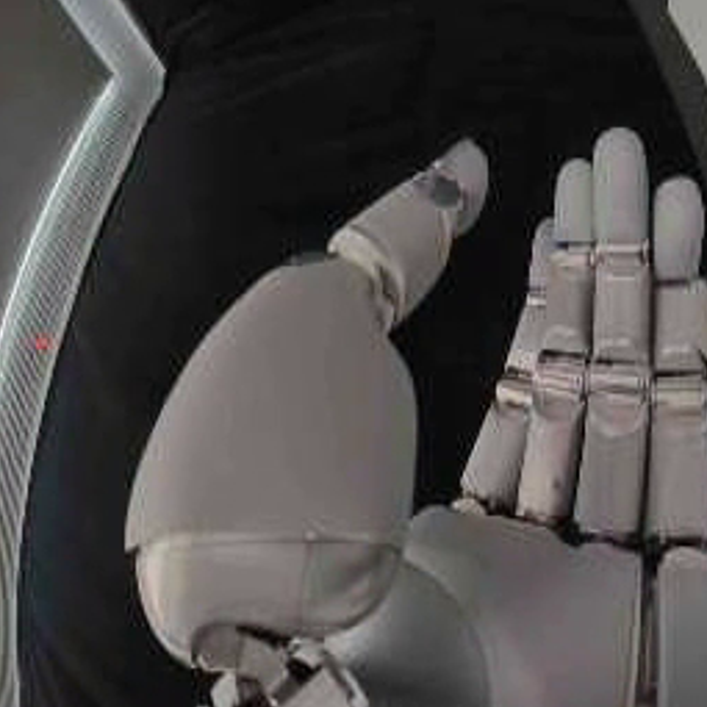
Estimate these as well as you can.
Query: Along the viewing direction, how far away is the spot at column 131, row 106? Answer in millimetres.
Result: 1472
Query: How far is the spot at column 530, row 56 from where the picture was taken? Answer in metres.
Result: 0.623
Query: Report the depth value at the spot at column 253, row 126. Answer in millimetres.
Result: 1017
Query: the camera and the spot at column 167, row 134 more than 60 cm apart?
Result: yes
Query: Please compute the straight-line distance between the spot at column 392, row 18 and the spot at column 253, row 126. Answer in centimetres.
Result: 46.6
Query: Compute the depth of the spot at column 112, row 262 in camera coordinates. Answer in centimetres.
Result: 129.8
